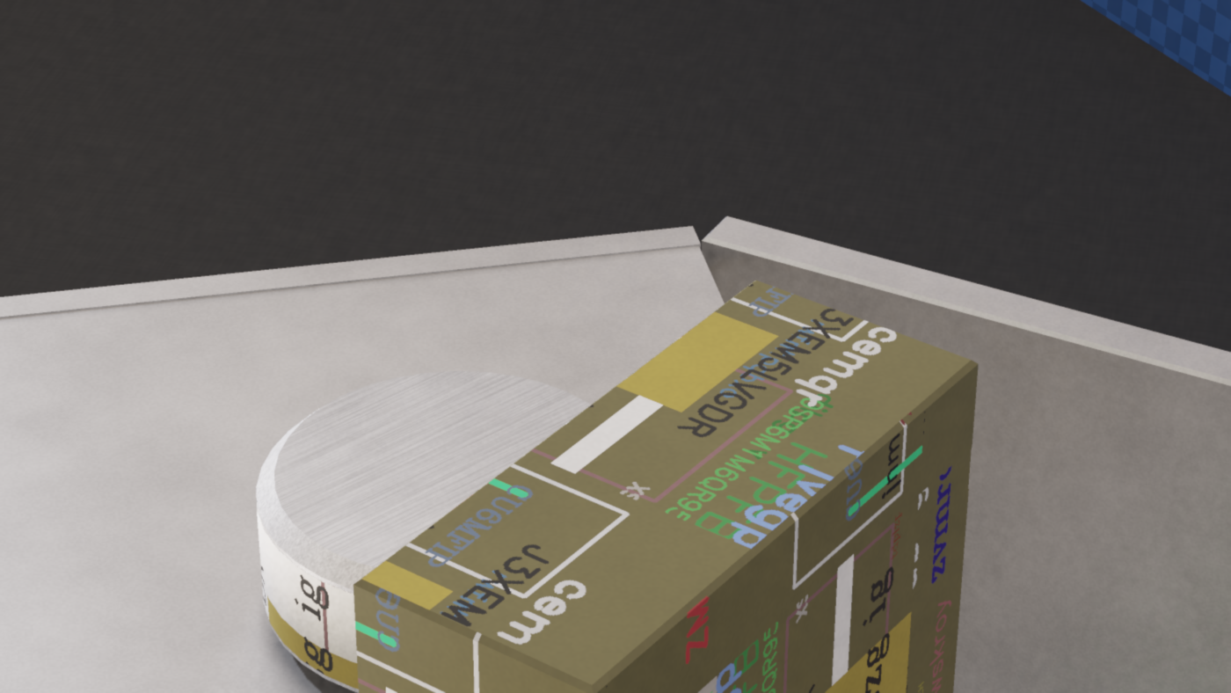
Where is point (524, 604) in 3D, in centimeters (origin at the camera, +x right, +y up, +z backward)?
(-1.2, -3.3, -40.8)

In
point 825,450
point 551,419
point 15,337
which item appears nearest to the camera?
point 825,450

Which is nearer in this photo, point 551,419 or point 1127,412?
point 551,419

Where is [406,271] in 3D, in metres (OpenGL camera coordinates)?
(-0.054, 0.019, -0.819)

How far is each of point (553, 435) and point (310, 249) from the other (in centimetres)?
331.8

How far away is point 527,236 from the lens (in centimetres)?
376.4

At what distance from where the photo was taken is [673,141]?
12.992 ft

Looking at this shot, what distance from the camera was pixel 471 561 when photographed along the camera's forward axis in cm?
41.6

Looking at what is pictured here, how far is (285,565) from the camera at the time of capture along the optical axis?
26.25 inches

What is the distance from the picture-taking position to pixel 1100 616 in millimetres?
831

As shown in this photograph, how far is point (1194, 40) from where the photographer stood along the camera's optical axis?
4.097 meters

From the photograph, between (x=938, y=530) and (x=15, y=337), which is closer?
(x=938, y=530)

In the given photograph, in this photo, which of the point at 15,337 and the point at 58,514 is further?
the point at 15,337

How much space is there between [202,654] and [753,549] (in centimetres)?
29.1

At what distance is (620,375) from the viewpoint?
778 millimetres

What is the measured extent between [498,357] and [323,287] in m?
0.056

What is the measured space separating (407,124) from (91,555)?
3.298m

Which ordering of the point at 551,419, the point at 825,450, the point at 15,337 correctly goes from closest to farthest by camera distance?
the point at 825,450 → the point at 551,419 → the point at 15,337

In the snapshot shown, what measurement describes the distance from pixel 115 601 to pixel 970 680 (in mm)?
265

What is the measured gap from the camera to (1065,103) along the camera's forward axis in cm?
404.6

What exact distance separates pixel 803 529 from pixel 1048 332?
37.9cm

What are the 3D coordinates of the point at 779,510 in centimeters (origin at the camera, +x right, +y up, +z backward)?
(2.2, -2.2, -42.6)

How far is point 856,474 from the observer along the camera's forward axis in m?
0.436
